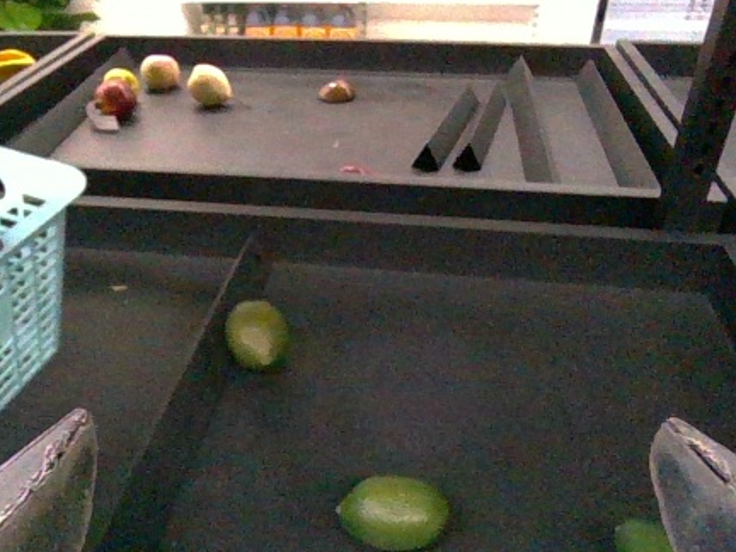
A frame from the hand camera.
**Question:** I'd like to know the distance between point (150, 542) and point (207, 91). Give it in millimeters. Roughly is fine.
**Answer:** Roughly 1056 mm.

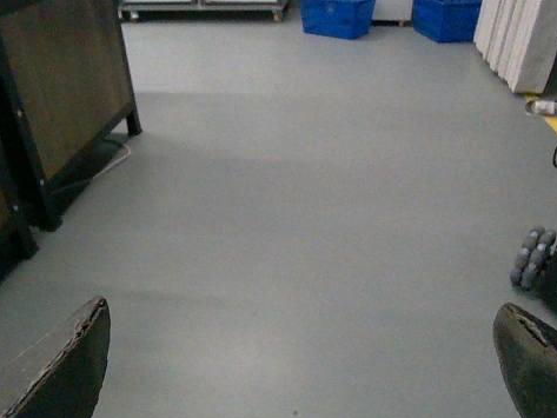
**Question:** I'd like to know the distance between point (37, 390) and point (68, 331). Give it in millimeters. Roughly is fine.
**Answer:** Roughly 14 mm.

